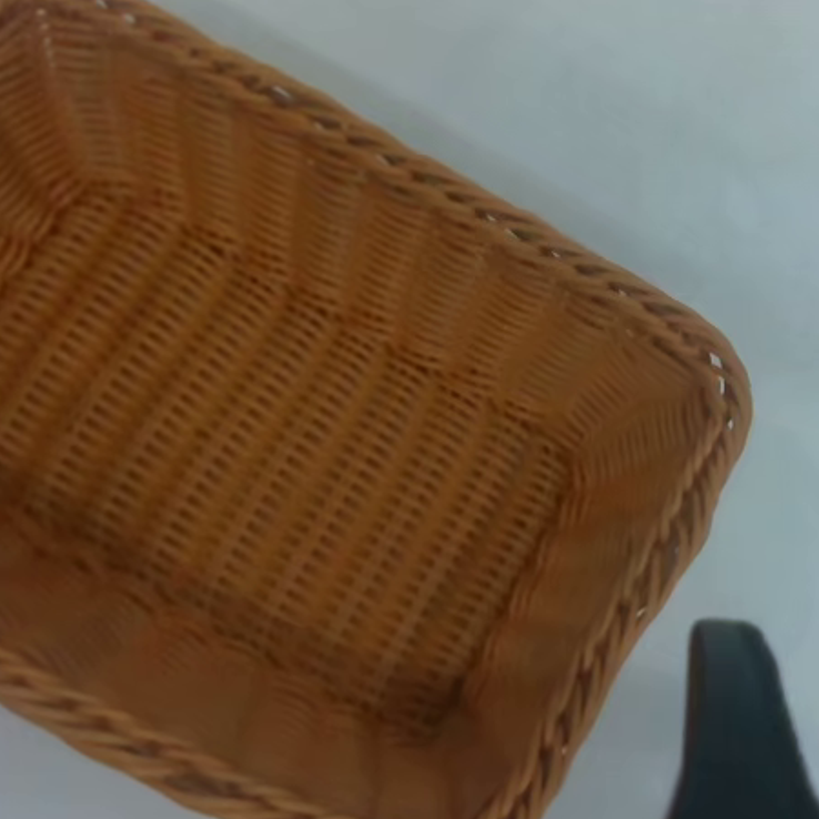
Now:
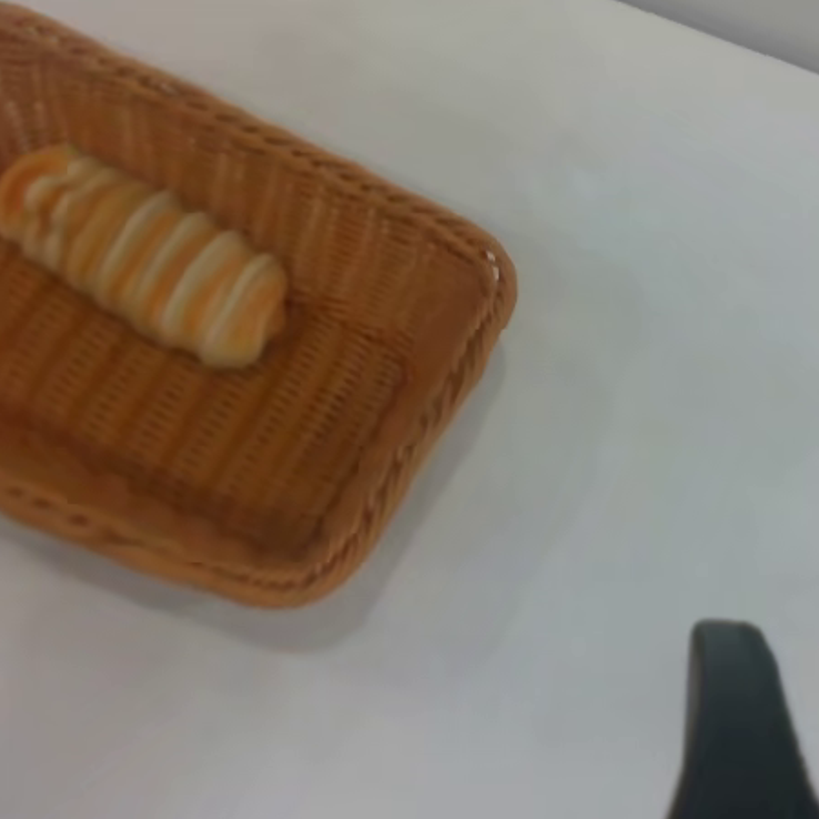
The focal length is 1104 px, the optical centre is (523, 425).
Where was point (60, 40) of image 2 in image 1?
[138, 20]
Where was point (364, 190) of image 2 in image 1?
[545, 254]
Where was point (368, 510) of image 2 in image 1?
[545, 747]
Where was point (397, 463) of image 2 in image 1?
[585, 672]
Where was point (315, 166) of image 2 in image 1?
[480, 216]
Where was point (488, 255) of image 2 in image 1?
[712, 359]
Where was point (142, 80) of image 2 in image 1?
[249, 81]
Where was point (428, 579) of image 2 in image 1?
[590, 761]
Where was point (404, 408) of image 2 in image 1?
[576, 545]
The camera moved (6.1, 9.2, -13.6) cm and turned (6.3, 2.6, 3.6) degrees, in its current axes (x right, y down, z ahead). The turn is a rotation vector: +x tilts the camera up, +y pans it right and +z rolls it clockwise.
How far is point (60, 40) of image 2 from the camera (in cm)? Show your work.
Same point in image 1: (138, 20)
Lens distortion: small
With the camera's turn undone = (138, 20) rotated by (-6.3, -2.6, -3.6) degrees = (74, 173)
Disparity in y = 173 − 40 = 133 px
Pixels from centre = 173 − 425 = -252 px
Depth = (focal length × move down − pixels from centre × move ahead) / disparity = (1104 × 9.2 − (-252) × (-13.6)) / 133 = (10156.8 − 3427.2) / 133 = 6729.6 / 133 = 50.6 cm
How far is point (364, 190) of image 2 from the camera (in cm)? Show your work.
Same point in image 1: (545, 254)
Lens distortion: small
With the camera's turn undone = (545, 254) rotated by (-6.3, -2.6, -3.6) degrees = (488, 377)
Disparity in y = 377 − 190 = 187 px
Pixels from centre = 377 − 425 = -48 px
Depth = (focal length × move down − pixels from centre × move ahead) / disparity = (1104 × 9.2 − (-48) × (-13.6)) / 187 = (10156.8 − 652.8) / 187 = 9504 / 187 = 50.8 cm
